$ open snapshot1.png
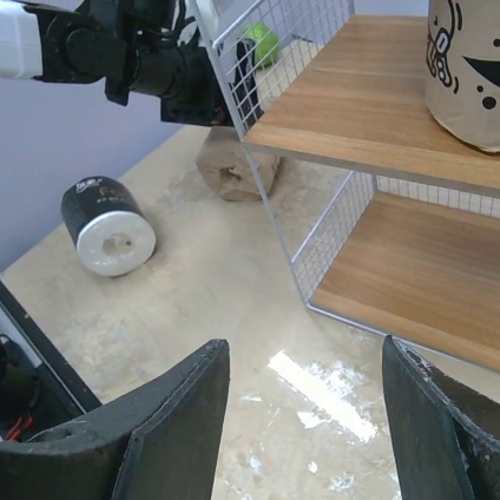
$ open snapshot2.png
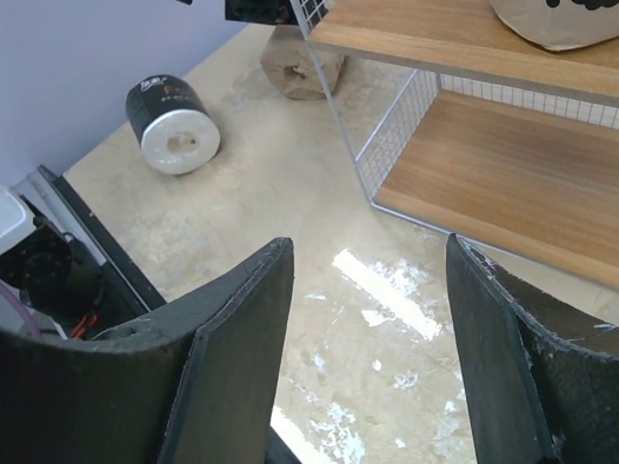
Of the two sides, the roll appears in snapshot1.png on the left.
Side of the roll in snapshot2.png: left.
